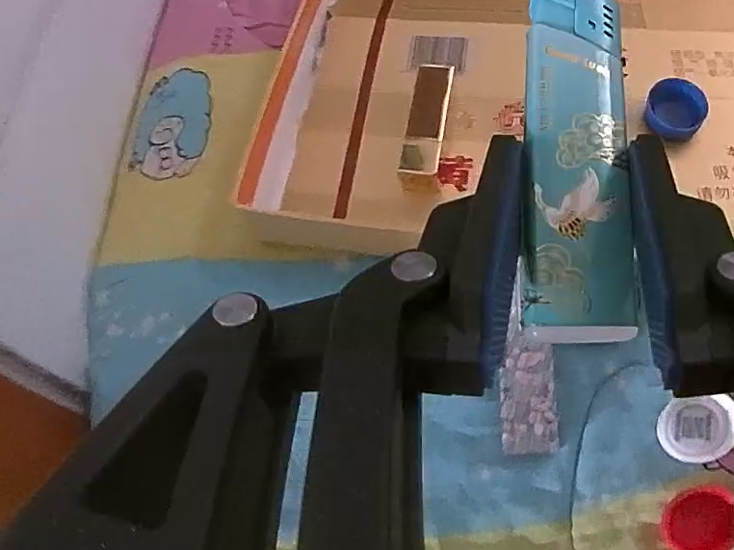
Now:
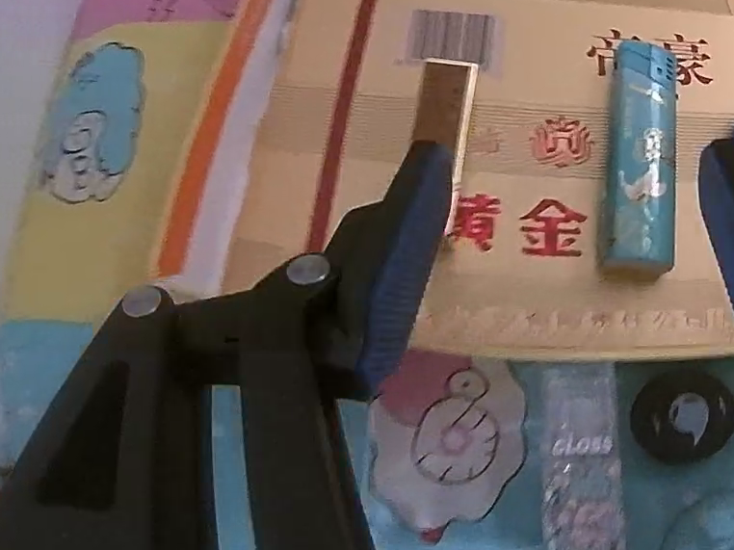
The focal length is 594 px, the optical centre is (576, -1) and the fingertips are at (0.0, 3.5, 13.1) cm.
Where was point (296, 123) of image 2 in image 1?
[328, 113]
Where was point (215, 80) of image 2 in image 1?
[270, 90]
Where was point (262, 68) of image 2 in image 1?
[303, 80]
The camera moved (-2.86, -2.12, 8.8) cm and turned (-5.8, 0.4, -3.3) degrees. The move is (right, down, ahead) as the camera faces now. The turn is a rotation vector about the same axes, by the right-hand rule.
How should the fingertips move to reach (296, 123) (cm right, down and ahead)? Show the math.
Same point in image 1: (328, 113)
Lens distortion: significant, but it mostly cancels in the depth
With the camera's turn undone = (328, 113) rotated by (5.8, -0.4, 3.3) degrees = (322, 38)
Shift in y = 38 - 123 = -85 px
Pixels from centre = 38 - (-1) = 39 px
Depth = (focal length · move down - pixels from centre · move ahead) / shift = (594 · (-2.12) - 39 · 8.8) / (-85) = (-1259.28 - 343.2) / (-85) = -1602.48 / (-85) = 18.9 cm
Right of the camera ≈ -9.9 cm
Down from the camera ≈ 4.3 cm
From the fingertips = (right, down, depth) - fingertips = (-9.9, 4.3, 18.9) - (0.0, 3.5, 13.1) = (-9.9, 0.8, 5.8) cm
Would closing now pinch that exact spot? no
